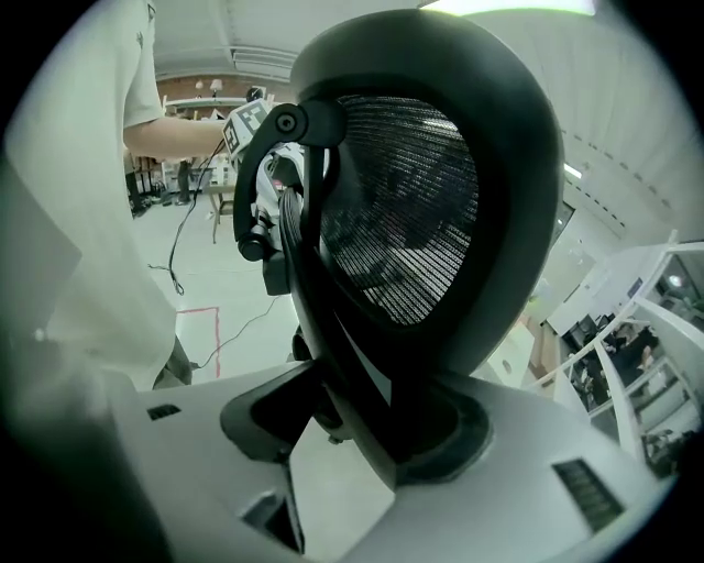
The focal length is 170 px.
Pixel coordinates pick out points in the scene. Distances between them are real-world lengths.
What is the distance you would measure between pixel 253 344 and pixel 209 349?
1.021 ft

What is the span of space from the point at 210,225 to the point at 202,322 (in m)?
1.57

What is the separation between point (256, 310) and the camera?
118.6cm

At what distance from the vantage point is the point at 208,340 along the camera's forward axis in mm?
901

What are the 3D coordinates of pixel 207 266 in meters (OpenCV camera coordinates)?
(-1.433, -0.152, 1.330)

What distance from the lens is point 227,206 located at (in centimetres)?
168.3

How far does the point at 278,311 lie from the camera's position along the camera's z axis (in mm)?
1236

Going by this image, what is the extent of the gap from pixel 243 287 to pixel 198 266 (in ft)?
2.01

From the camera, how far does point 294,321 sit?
3.978 ft

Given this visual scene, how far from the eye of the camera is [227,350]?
90.6 centimetres

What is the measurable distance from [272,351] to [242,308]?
0.44m

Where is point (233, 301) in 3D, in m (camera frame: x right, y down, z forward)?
(-0.962, 0.160, 1.173)

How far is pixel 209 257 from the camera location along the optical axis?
1.41m

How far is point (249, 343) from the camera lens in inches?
39.08

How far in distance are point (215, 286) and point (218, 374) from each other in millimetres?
783

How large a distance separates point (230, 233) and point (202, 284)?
87.9 centimetres

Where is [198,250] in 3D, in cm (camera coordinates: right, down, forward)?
(-171.7, -35.5, 144.3)

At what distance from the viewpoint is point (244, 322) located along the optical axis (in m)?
1.09
